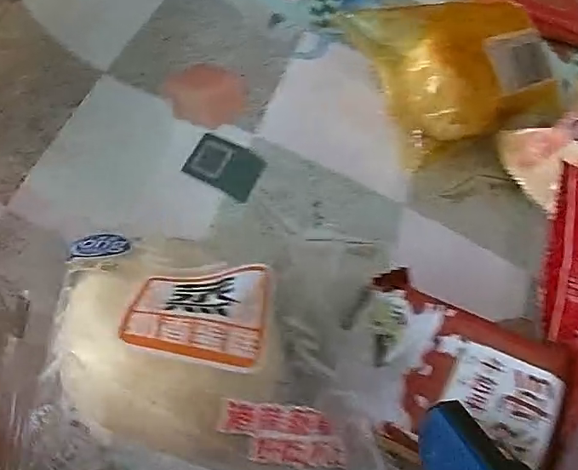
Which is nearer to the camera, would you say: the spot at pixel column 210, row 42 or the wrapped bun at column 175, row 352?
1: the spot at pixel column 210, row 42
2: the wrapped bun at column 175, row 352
2: the wrapped bun at column 175, row 352
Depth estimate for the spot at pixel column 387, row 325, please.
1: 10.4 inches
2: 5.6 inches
2: 5.6 inches
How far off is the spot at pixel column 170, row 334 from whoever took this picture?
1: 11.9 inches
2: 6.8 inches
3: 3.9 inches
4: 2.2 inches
3: 3.9 inches
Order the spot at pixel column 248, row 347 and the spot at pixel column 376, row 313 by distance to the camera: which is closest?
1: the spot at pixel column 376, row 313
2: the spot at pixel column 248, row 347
2: the spot at pixel column 248, row 347
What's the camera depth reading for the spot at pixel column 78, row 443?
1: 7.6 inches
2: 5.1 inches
2: 5.1 inches
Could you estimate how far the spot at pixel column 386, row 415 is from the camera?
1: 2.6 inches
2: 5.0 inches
2: 5.0 inches
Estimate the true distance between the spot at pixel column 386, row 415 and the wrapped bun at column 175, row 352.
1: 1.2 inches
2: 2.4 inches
2: 2.4 inches
